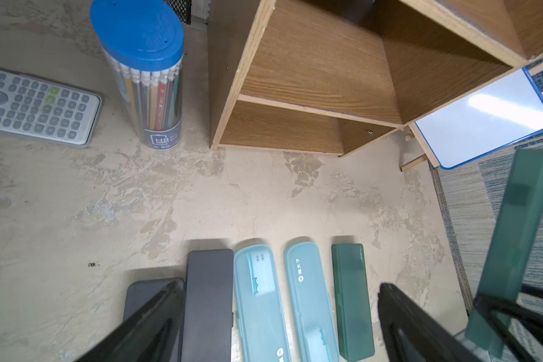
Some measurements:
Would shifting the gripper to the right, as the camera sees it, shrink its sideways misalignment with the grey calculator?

no

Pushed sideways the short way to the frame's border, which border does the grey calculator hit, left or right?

left

